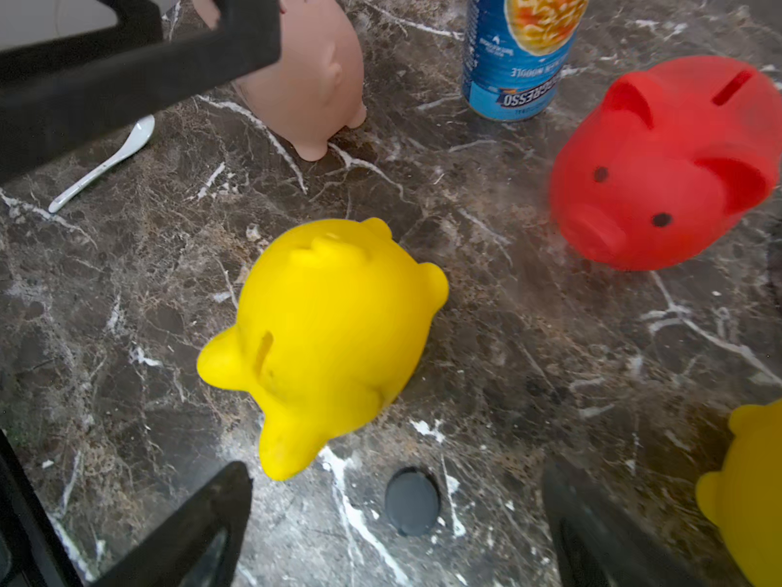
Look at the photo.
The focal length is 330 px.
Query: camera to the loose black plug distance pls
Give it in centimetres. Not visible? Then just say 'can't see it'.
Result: About 20 cm
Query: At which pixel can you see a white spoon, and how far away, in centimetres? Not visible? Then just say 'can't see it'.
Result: x=105, y=162, 32 cm
